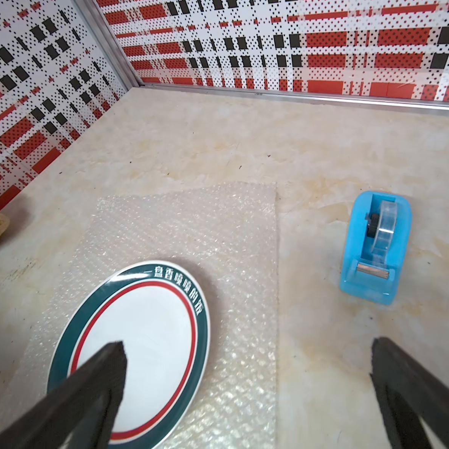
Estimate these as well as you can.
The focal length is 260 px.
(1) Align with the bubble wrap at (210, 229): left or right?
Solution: Left.
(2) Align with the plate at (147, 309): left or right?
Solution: Left.
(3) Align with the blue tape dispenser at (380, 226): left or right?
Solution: Right.
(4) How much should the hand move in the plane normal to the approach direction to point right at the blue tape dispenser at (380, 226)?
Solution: Right: 5.1 inches, down: 1.1 inches.
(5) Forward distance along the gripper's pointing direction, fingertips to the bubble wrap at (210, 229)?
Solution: Roughly 9.9 inches.
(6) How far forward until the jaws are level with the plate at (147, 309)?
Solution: Roughly 6.6 inches.
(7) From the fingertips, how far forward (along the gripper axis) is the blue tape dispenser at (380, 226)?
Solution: Roughly 6.1 inches.
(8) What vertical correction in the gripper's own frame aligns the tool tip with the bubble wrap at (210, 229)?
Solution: Down: 3.4 inches.
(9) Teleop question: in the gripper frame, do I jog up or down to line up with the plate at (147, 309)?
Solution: Down.
